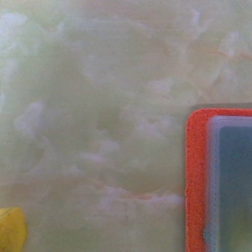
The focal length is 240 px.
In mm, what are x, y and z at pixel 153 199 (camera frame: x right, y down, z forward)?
(12, 31, 100)

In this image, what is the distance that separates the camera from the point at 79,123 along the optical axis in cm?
10.1

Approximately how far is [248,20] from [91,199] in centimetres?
10.6

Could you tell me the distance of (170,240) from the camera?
0.326ft

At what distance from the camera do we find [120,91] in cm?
10.3

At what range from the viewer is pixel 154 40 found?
0.106 meters

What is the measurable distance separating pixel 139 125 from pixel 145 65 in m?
0.026

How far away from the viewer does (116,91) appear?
0.103 metres

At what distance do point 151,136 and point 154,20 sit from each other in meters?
0.051

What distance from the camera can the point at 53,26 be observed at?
4.10 inches

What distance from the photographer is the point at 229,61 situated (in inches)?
4.24

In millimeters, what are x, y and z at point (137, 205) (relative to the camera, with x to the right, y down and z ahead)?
(5, 33, 100)

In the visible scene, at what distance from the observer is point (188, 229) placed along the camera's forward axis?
0.327 feet

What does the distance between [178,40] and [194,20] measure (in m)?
0.013
